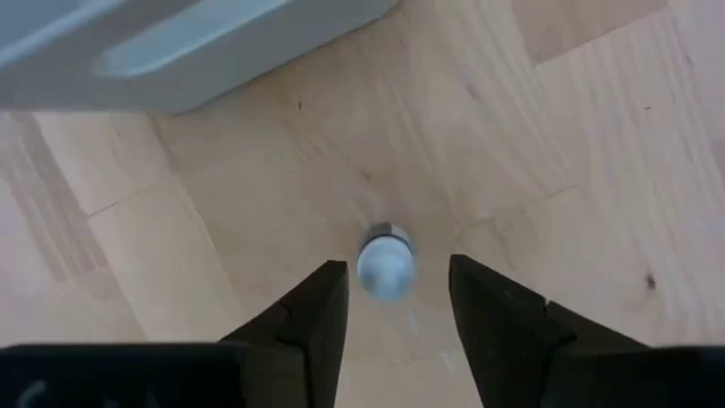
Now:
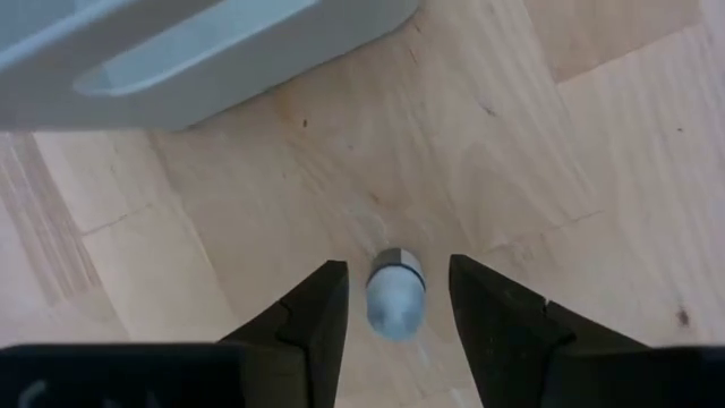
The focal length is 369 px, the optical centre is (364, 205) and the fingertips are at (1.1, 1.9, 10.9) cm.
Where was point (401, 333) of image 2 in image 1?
[393, 295]
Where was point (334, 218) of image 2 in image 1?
[328, 194]
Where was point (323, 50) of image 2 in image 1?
[318, 34]
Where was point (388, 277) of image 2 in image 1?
[379, 247]
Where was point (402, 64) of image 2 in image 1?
[392, 48]
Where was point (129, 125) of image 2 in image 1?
[133, 107]
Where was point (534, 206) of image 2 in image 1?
[514, 181]
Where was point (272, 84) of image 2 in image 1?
[269, 68]
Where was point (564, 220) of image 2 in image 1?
[543, 193]
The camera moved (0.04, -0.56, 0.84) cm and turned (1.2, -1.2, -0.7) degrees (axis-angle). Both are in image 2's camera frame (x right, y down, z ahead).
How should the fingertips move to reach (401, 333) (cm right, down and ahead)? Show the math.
Same point in image 1: (393, 295)
Lens distortion: small
With the camera's turn undone = (393, 295) rotated by (-1.2, 1.2, 0.7) degrees = (400, 304)
Disparity in y = 304 - 333 = -29 px
Pixels from centre = 304 - 205 = 99 px
Depth = (focal length * move down - pixels from centre * move ahead) / disparity = (369 * (-0.56) - 99 * 0.84) / (-29) = (-206.64 - 83.16) / (-29) = -289.8 / (-29) = 10.0 cm
Right of the camera = (x - centre x) * depth / focal length = (401 - 364) * 10.0 / 369 = 1.0 cm
Down from the camera = (y - centre y) * depth / focal length = (333 - 205) * 10.0 / 369 = 3.5 cm
Offset = (right, down, depth) - fingertips = (1.0, 3.5, 10.0) - (1.1, 1.9, 10.9) = (-0.1, 1.6, -0.9) cm
Between the fingers? maybe
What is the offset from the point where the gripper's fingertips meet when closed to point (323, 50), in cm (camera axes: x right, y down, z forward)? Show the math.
Same point in image 1: (318, 34)
Lens distortion: small
With the camera's turn undone = (318, 34) rotated by (-1.2, 1.2, 0.7) degrees = (328, 43)
Disparity in y = 43 - 50 = -7 px, too small to triangulate
Depth by eye ≈ 11.2 cm
Right of the camera = (x - centre x) * depth / focal length = (323 - 364) * 11.2 / 369 = -1.2 cm
Down from the camera = (y - centre y) * depth / focal length = (50 - 205) * 11.2 / 369 = -4.7 cm
Offset = (right, down, depth) - fingertips = (-1.2, -4.7, 11.2) - (1.1, 1.9, 10.9) = (-2.3, -6.6, 0.3) cm
Between the fingers? no
